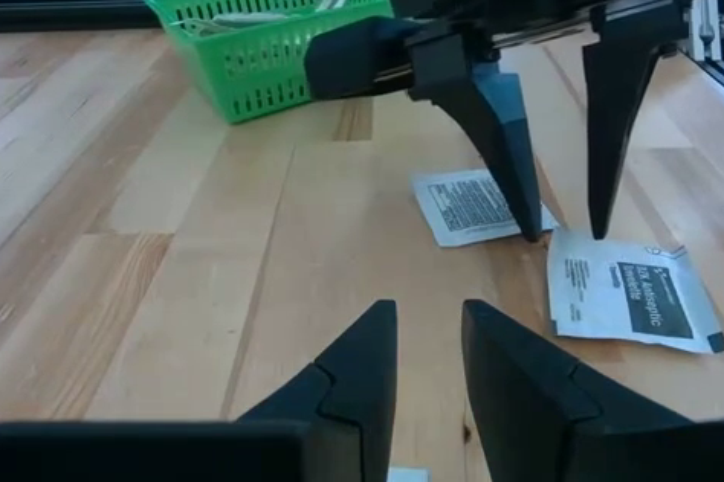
Seen from the wrist camera, is moving the green bin near (246, 61) toward the square antiseptic towelette packet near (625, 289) a move to the right or to the left? -> right
Is the square antiseptic towelette packet narrow enough relative to a 0.97 inches gripper opening? Reply YES or NO. -> NO
Ignoring horizontal offset, is the green bin near (246, 61) down or up from the square antiseptic towelette packet in the frame? -> up
